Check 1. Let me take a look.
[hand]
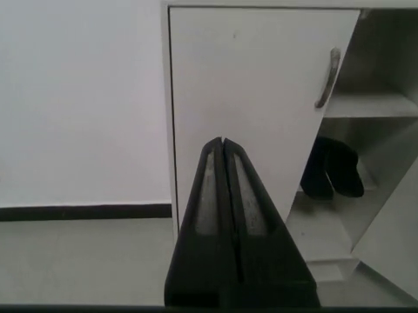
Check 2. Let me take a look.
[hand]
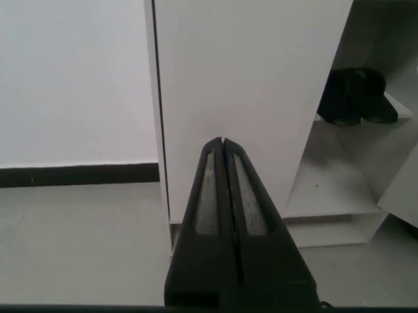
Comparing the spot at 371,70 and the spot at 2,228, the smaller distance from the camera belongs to the spot at 371,70.
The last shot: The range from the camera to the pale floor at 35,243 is 0.647 m.
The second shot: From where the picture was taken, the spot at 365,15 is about 0.593 m away.
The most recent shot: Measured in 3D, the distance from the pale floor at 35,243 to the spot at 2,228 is 0.105 m.
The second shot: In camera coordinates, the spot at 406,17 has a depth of 0.542 m.
